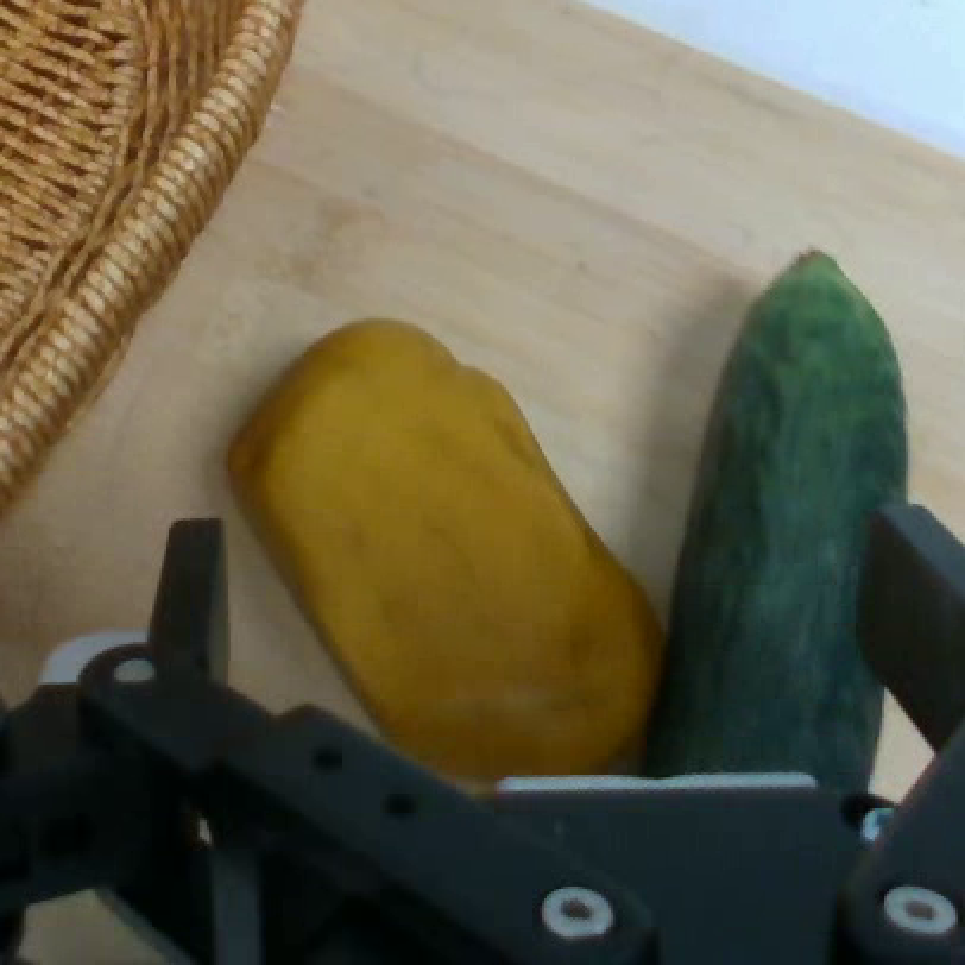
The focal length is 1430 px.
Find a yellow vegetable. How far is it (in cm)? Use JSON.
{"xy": [497, 642], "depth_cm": 23.3}
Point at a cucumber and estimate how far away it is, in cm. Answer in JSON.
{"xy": [771, 690], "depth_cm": 23.5}
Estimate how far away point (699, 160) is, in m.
0.314
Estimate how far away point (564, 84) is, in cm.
32.2
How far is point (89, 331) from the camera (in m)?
0.228
